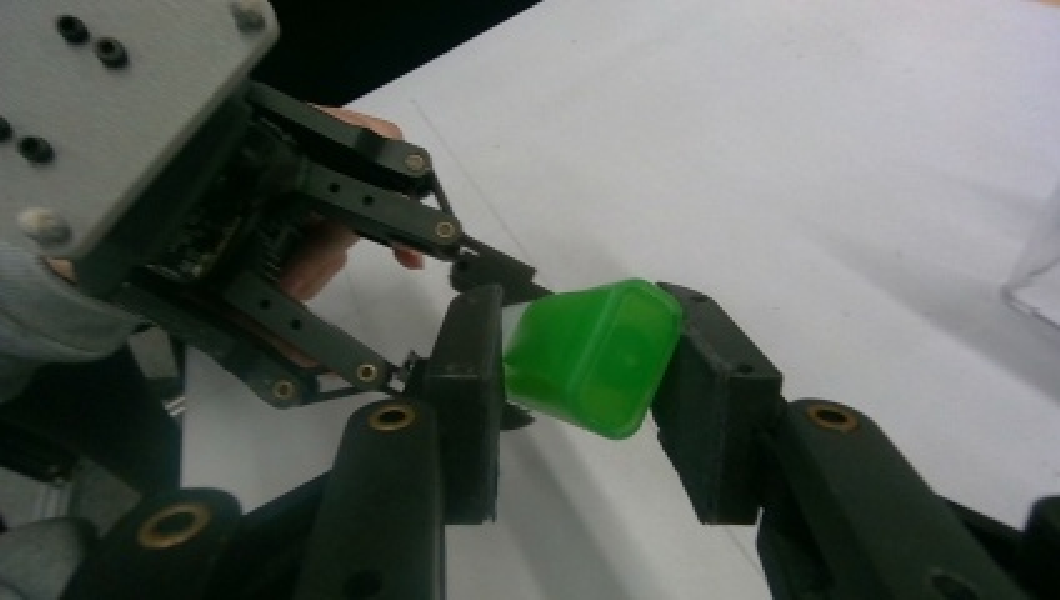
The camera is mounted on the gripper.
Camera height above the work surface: 19.3 cm
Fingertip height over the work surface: 10.4 cm
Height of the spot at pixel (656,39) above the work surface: 0.0 cm
